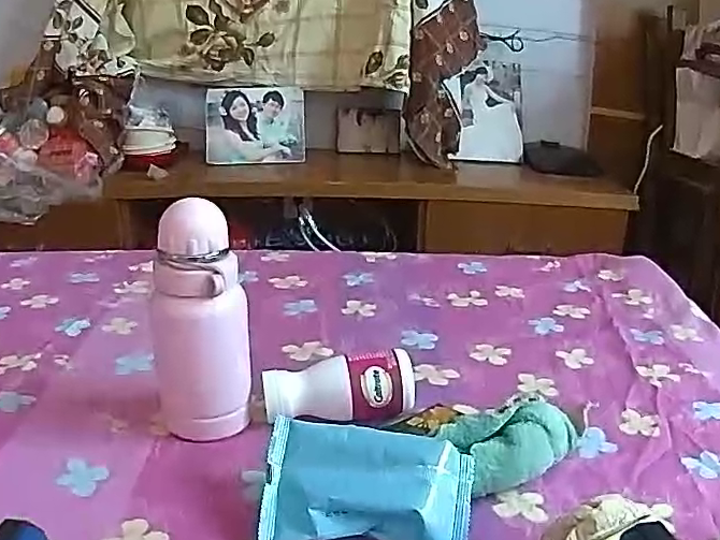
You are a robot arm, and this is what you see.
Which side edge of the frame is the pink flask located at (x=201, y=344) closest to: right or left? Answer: Left.
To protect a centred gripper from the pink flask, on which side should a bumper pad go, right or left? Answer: Left.
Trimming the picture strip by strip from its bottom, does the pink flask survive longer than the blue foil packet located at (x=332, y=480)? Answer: Yes.
